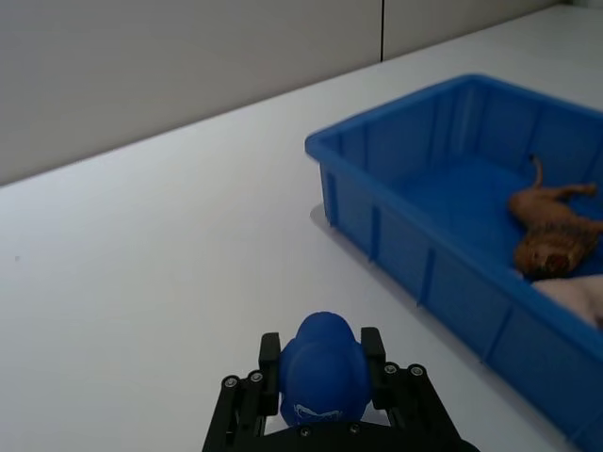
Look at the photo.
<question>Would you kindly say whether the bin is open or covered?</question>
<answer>The bin is open, with no lid on it.</answer>
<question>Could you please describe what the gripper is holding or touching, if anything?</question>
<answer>A rounded, shiny blue object with a small white mark is between the gripper's fingers.</answer>
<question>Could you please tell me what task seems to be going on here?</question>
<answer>Moving objects with a gripper, possibly sorting toys</answer>
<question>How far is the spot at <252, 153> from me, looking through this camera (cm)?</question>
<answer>38.2 centimetres</answer>
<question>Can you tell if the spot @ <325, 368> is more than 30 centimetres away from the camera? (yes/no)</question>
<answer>no</answer>
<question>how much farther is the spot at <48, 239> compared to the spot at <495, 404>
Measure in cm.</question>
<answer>12.4 centimetres</answer>
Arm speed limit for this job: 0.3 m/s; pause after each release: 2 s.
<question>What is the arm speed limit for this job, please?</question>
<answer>0.3 m/s</answer>
